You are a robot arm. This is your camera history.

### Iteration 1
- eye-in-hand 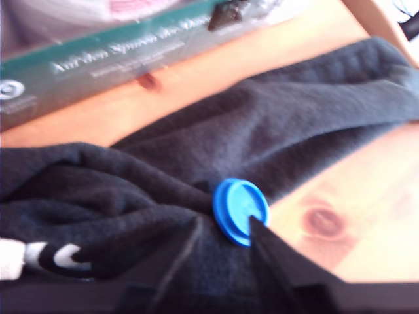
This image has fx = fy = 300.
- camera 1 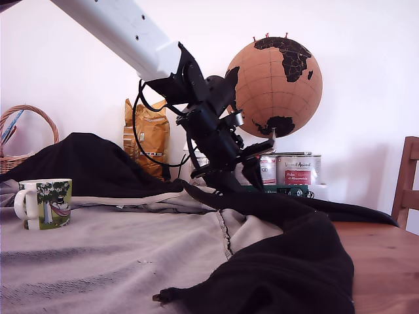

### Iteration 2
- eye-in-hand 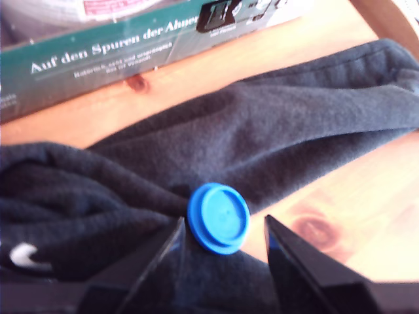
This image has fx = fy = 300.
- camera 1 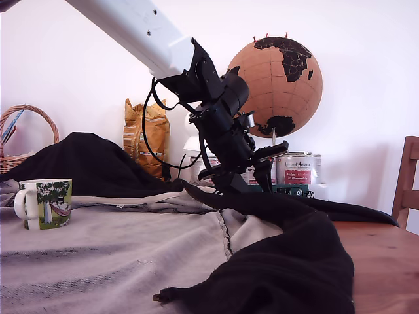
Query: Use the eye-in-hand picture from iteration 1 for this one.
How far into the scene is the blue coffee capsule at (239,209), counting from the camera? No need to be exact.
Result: approx. 6 in
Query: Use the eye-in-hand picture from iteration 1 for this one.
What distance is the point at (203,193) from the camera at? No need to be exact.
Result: approx. 6 in
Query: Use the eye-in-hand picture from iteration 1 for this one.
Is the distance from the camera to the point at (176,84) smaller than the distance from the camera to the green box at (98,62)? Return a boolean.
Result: false
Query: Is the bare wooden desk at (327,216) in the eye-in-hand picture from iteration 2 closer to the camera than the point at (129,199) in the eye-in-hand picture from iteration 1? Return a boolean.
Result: false
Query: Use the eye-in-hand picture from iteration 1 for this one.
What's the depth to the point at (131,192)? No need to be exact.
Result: approx. 5 in
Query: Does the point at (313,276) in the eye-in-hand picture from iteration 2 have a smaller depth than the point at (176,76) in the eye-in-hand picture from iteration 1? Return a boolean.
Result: true
